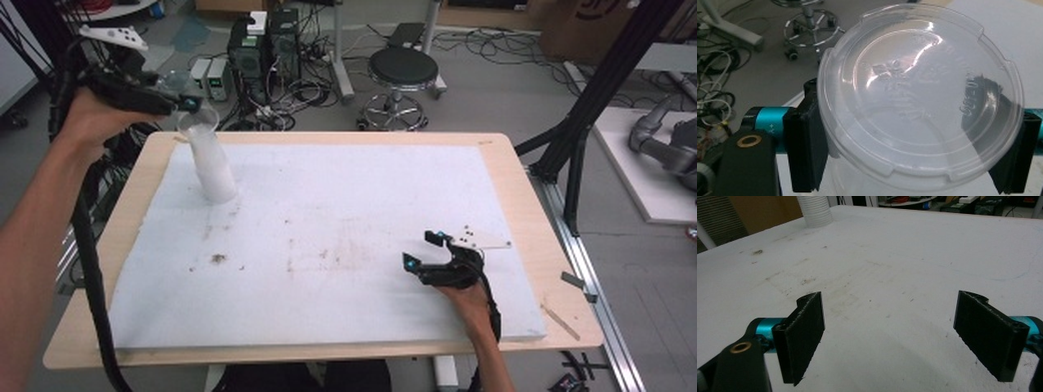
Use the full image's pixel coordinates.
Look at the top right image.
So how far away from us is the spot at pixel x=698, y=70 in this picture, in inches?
The camera sees the spot at pixel x=698, y=70 at a depth of 56.7 in.
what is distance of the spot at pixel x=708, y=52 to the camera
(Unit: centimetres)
In this image, the depth of the spot at pixel x=708, y=52 is roughly 153.4 cm.
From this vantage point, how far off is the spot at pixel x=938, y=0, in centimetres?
In this image, the depth of the spot at pixel x=938, y=0 is roughly 64.9 cm.
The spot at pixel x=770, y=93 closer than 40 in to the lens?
No.
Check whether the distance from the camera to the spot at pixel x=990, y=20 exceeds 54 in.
No.
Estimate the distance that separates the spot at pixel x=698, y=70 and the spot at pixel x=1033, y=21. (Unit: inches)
The estimated distance from the spot at pixel x=1033, y=21 to the spot at pixel x=698, y=70 is 63.3 in.
